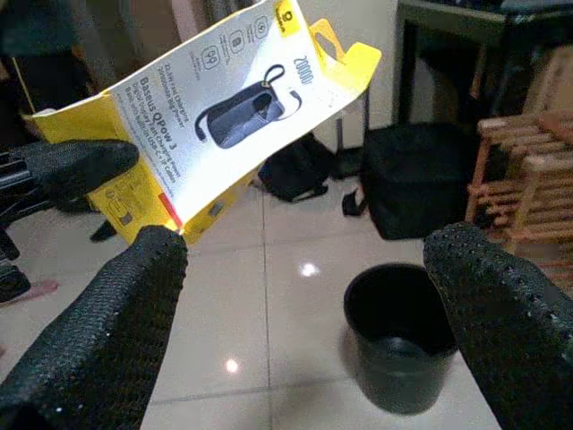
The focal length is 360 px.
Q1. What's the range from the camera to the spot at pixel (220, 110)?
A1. around 24 cm

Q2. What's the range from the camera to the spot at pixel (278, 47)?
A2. around 25 cm

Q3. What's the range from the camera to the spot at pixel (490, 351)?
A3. around 7 cm

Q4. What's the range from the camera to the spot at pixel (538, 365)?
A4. around 6 cm

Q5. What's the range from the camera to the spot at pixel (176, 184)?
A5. around 23 cm

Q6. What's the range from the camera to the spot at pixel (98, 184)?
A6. around 19 cm

